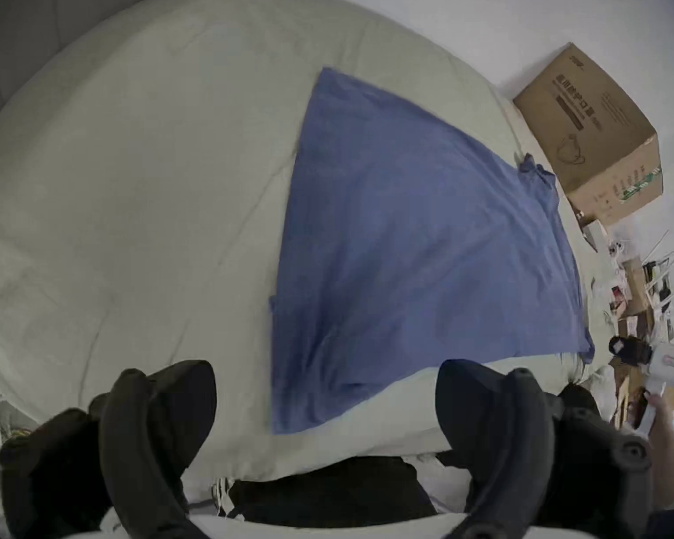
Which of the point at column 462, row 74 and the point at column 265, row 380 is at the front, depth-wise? The point at column 265, row 380.
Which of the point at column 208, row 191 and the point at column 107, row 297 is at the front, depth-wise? The point at column 107, row 297.
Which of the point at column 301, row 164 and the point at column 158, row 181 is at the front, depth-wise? The point at column 158, row 181.
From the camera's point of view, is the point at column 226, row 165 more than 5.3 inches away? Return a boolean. True
